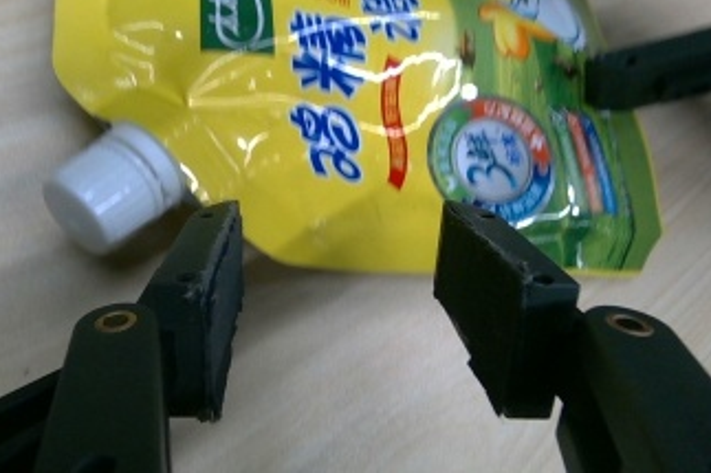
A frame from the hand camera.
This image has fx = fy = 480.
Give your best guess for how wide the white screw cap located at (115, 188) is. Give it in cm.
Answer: approx. 2.7cm
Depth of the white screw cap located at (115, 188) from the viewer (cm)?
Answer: approx. 9.9cm
